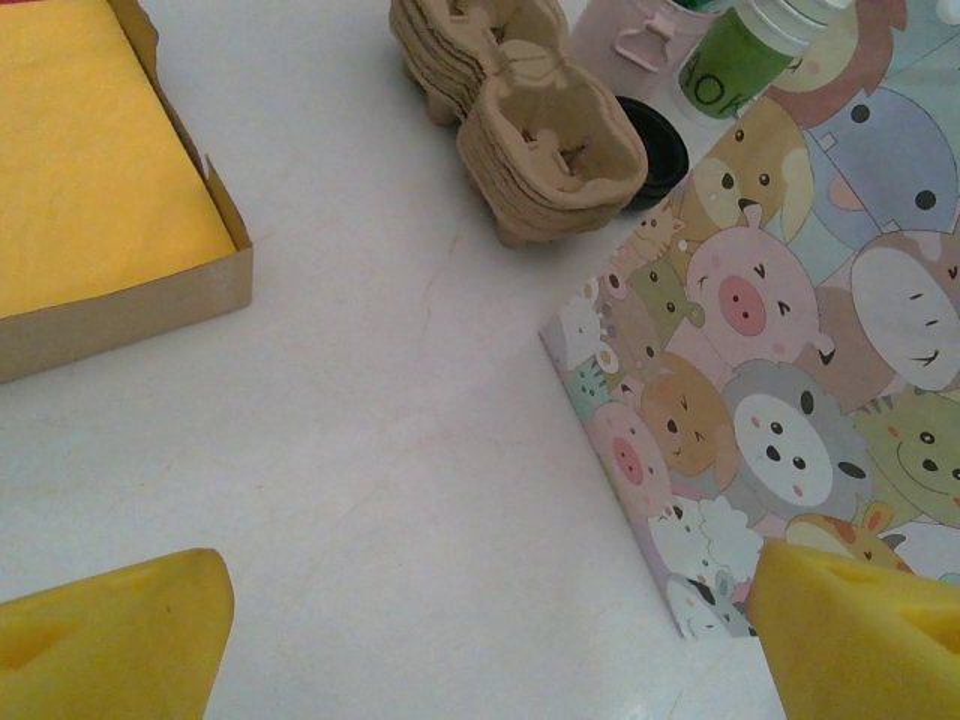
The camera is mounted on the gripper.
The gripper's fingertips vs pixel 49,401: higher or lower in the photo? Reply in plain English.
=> The gripper's fingertips are lower in the photo.
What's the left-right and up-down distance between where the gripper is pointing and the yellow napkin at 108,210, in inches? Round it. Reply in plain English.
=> 8 in to the left and 0 in up, then it's aligned.
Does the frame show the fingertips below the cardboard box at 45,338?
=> Yes.
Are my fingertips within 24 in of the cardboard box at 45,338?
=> yes
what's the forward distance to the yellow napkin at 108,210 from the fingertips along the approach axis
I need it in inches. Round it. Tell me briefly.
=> The yellow napkin at 108,210: 9 in.
